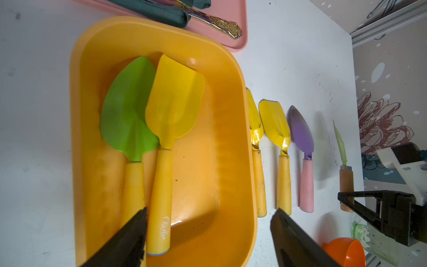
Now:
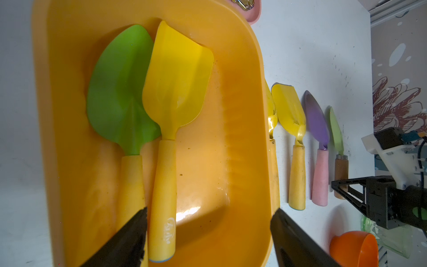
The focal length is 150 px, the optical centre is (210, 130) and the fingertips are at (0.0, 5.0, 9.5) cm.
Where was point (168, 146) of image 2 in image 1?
[166, 155]
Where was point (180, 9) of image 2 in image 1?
[177, 45]
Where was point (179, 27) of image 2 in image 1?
[176, 57]
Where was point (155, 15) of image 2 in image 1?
[157, 50]
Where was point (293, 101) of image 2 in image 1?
[278, 115]
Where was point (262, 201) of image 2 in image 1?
[246, 204]
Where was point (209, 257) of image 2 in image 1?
[200, 255]
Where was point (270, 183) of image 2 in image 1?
[252, 188]
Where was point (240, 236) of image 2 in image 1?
[228, 237]
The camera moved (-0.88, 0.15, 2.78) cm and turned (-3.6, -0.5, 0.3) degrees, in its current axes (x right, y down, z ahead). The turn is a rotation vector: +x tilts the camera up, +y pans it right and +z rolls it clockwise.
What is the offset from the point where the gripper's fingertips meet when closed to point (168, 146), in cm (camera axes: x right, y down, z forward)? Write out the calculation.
Match in image 1: (166, 155)
Lens distortion: small
Without the rotation = (166, 155) rotated by (3.6, 0.5, -0.3) degrees = (168, 146)
Disparity in x = 168 - 168 = 0 px, too small to triangulate
Depth by eye ≈ 14.9 cm
Right of the camera = (x - centre x) × depth / focal length = (168 - 210) × 14.9 / 150 = -4.2 cm
Down from the camera = (y - centre y) × depth / focal length = (146 - 130) × 14.9 / 150 = 1.6 cm
From the fingertips = (right, down, depth) - fingertips = (-4.2, 1.6, 14.9) - (0.0, 5.0, 9.5) = (-4.2, -3.4, 5.4) cm
Between the fingers? no
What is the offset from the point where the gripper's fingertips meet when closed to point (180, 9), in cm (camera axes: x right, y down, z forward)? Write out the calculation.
Match in image 1: (177, 45)
Lens distortion: small
Without the rotation = (177, 45) rotated by (3.6, 0.5, -0.3) degrees = (177, 32)
Disparity in y = 32 - 9 = 23 px
Pixels from centre = 32 - 130 = -98 px
Depth = (focal length × move down - pixels from centre × move ahead) / disparity = (150 × 0.15 - (-98) × 2.78) / 23 = (22.5 - (-272.44)) / 23 = 294.94 / 23 = 12.8 cm
Right of the camera ≈ -2.6 cm
Down from the camera ≈ -9.7 cm
From the fingertips = (right, down, depth) - fingertips = (-2.6, -9.7, 12.8) - (0.0, 5.0, 9.5) = (-2.6, -14.7, 3.3) cm
Between the fingers? no
